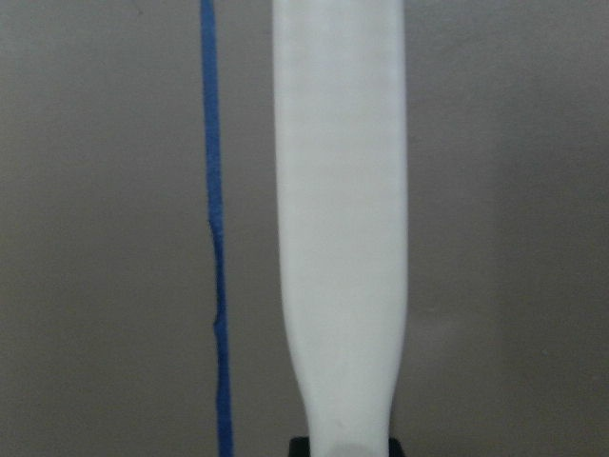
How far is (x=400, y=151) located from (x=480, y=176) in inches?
4.64

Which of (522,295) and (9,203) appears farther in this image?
(9,203)

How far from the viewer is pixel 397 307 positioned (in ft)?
0.418

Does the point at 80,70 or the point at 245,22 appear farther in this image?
the point at 80,70

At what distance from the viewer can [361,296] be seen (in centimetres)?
12.4

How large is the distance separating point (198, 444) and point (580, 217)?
0.258 metres

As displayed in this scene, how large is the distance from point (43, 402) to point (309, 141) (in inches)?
11.91

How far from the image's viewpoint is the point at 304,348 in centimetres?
12.6

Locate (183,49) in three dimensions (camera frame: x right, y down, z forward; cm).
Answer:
(-7.5, -10.8, 26.9)

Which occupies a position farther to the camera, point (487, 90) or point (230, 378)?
point (230, 378)

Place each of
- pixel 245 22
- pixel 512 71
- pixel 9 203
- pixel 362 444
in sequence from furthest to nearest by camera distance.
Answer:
pixel 9 203 > pixel 245 22 > pixel 512 71 > pixel 362 444

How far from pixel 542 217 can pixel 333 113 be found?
0.498ft

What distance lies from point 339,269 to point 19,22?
0.310m

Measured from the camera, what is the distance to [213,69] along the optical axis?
0.264m

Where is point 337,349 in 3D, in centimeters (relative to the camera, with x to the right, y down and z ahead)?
(0.9, 3.5, 12.4)

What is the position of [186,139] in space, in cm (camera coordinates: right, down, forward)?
(-7.4, -5.4, 27.2)

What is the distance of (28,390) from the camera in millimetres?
314

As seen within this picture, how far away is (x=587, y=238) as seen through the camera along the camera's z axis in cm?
21.9

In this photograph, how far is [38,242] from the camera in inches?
12.02

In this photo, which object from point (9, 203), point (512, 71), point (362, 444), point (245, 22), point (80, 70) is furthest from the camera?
point (9, 203)

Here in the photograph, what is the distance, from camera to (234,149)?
264mm

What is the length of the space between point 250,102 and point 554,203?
0.568ft

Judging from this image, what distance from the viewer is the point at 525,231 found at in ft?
0.740
